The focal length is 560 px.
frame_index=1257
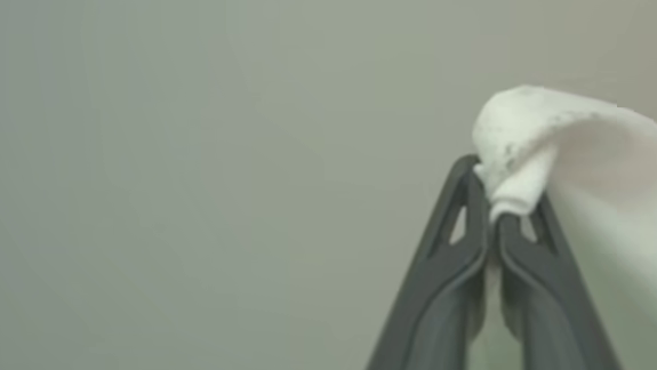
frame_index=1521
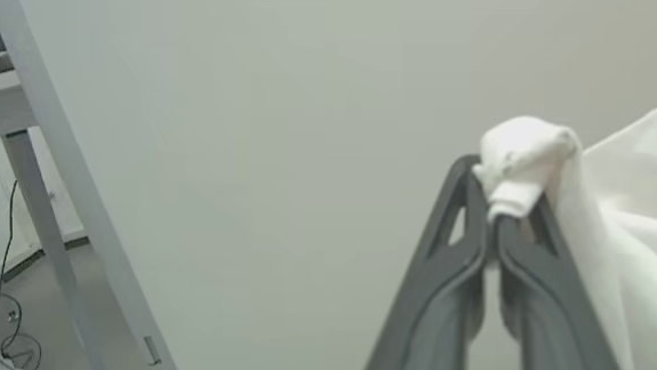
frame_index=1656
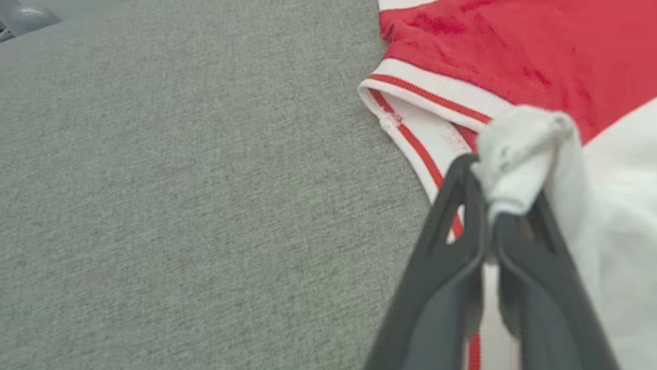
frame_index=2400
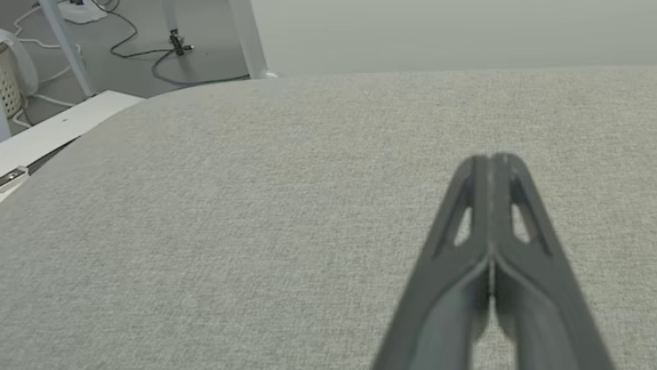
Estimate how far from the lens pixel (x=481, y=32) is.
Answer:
632 mm
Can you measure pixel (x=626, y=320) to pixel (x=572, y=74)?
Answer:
234 mm
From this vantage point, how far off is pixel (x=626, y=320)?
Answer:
215 mm
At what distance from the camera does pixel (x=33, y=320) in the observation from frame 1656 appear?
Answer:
219 mm
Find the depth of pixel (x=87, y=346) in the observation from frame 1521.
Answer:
1549 mm
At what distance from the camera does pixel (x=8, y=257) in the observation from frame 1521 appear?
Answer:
2766 mm
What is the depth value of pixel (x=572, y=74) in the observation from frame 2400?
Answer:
392 mm
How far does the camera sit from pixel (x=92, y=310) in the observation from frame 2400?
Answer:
302 mm
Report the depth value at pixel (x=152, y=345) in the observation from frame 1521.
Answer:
655 mm
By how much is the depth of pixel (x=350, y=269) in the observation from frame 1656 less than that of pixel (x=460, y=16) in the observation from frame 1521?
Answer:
294 mm
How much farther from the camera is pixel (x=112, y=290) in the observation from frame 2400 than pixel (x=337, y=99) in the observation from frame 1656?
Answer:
74 mm
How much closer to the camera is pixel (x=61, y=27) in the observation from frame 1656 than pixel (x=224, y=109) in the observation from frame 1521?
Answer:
179 mm
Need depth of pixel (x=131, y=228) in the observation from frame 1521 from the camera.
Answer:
600 mm
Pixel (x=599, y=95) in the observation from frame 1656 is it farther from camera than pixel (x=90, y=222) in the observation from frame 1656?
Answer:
nope
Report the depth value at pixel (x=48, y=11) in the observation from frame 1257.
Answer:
374 mm
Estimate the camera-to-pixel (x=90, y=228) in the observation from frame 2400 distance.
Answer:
359 mm
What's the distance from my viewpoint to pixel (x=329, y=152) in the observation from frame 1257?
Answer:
375 mm
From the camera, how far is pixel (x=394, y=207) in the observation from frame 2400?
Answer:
306 mm
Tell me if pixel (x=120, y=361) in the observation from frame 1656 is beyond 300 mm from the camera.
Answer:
nope
